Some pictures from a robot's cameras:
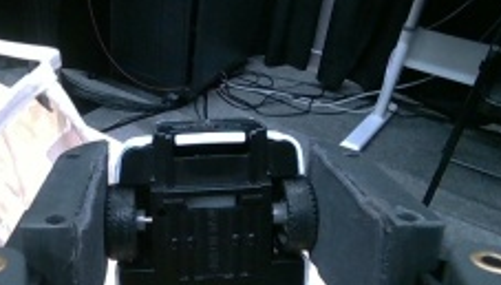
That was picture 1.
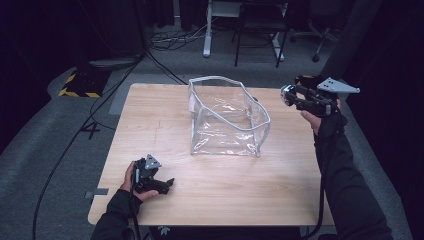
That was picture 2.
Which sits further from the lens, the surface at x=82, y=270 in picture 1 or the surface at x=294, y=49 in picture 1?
the surface at x=294, y=49 in picture 1

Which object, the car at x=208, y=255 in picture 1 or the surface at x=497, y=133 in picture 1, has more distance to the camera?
the surface at x=497, y=133 in picture 1

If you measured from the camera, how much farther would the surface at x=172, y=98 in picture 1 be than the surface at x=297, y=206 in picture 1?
1667 millimeters

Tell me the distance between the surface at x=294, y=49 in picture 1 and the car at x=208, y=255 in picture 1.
2154 millimeters

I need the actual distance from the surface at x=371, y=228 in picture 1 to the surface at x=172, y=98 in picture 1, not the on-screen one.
1723 millimeters

